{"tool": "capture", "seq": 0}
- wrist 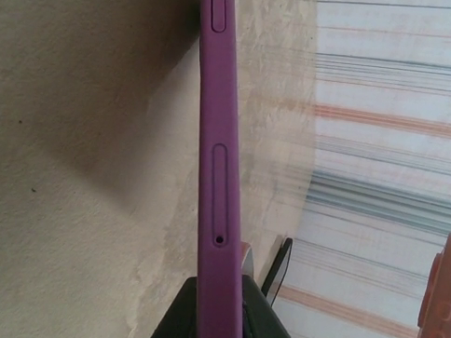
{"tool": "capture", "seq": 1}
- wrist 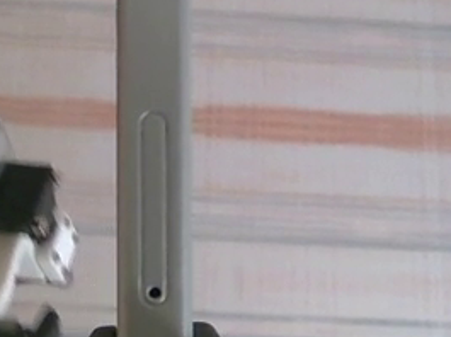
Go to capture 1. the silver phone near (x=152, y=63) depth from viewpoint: 8 centimeters
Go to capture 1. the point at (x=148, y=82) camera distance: 8 centimeters
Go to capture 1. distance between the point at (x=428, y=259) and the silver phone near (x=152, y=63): 67 centimeters
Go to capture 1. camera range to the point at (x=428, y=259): 70 centimeters
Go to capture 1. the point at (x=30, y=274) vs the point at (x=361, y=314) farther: the point at (x=361, y=314)
